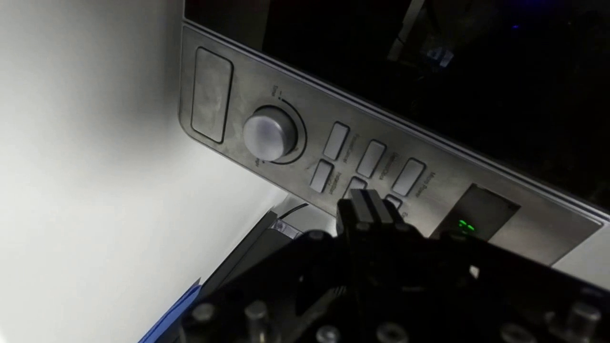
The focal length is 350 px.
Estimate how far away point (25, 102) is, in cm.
15.3
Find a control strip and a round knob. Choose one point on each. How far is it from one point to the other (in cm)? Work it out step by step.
Control strip: at (295, 102), depth: about 18.7 cm
Round knob: at (270, 133), depth: about 19.2 cm
Offset in the image plane: about 2.2 cm
Depth offset = 19.2 - 18.7 = 0.5 cm
Straight-line distance = sqrt(offset in the image plane^2 + depth offset^2) = sqrt(2.2^2 + 0.5^2) = 2.3 cm
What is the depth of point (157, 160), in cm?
25.6
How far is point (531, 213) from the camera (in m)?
0.161
